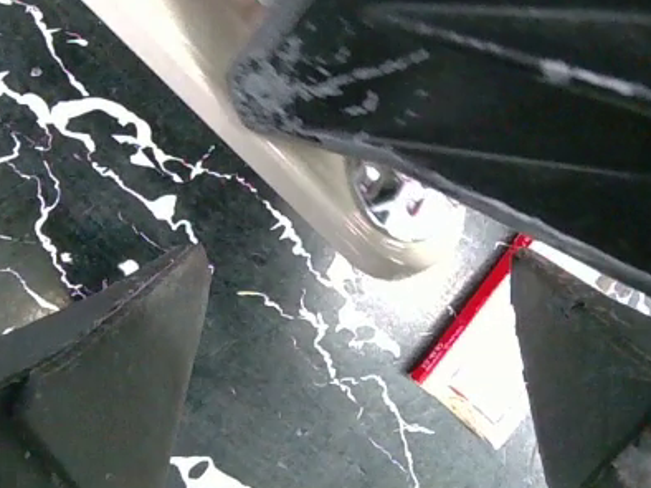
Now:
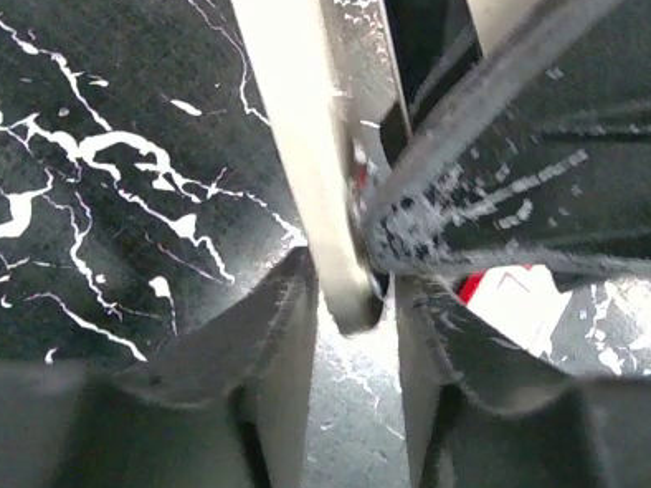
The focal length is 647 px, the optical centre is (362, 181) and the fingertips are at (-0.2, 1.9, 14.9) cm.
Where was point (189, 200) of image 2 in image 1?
[169, 180]
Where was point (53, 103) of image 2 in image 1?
[25, 61]
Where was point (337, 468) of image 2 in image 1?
[310, 478]
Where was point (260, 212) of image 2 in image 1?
[248, 198]
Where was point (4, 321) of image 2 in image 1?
out of view
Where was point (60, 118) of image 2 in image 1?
[32, 78]
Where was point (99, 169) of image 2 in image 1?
[72, 138]
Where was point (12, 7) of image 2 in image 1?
out of view
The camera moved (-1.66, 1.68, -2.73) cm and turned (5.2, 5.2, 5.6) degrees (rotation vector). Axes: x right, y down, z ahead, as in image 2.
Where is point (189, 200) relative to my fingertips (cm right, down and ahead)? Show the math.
Same point in image 1: (169, 180)
Lens distortion: small
Corrected for the turn = (169, 180) rotated by (-5.2, -5.2, -5.6) degrees = (106, 262)
Disparity in x = 106 − 189 = -83 px
Pixels from centre = 106 − 362 = -256 px
Depth = (focal length × move right − pixels from centre × move ahead) ÷ disparity = (647 × (-1.66) − (-256) × (-2.73)) ÷ (-83) = (-1074.02 − 698.88) ÷ (-83) = -1772.9 ÷ (-83) = 21.4 cm
Right of the camera = (x − centre x) × depth ÷ focal length = (189 − 362) × 21.4 ÷ 647 = -5.7 cm
Down from the camera = (y − centre y) × depth ÷ focal length = (200 − 181) × 21.4 ÷ 647 = 0.6 cm
Offset = (right, down, depth) − fingertips = (-5.7, 0.6, 21.4) − (-0.2, 1.9, 14.9) = (-5.5, -1.3, 6.5) cm
Between the fingers? no
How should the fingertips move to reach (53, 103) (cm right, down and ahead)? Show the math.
Same point in image 1: (25, 61)
Lens distortion: small
Corrected for the turn = (25, 61) rotated by (-5.2, -5.2, -5.6) degrees = (-57, 154)
Disparity in x = -57 − 53 = -110 px
Pixels from centre = -57 − 362 = -419 px
Depth = (focal length × move right − pixels from centre × move ahead) ÷ disparity = (647 × (-1.66) − (-419) × (-2.73)) ÷ (-110) = (-1074.02 − 1143.87) ÷ (-110) = -2217.89 ÷ (-110) = 20.2 cm
Right of the camera = (x − centre x) × depth ÷ focal length = (53 − 362) × 20.2 ÷ 647 = -9.6 cm
Down from the camera = (y − centre y) × depth ÷ focal length = (103 − 181) × 20.2 ÷ 647 = -2.4 cm
Offset = (right, down, depth) − fingertips = (-9.6, -2.4, 20.2) − (-0.2, 1.9, 14.9) = (-9.4, -4.3, 5.3) cm
Between the fingers? no
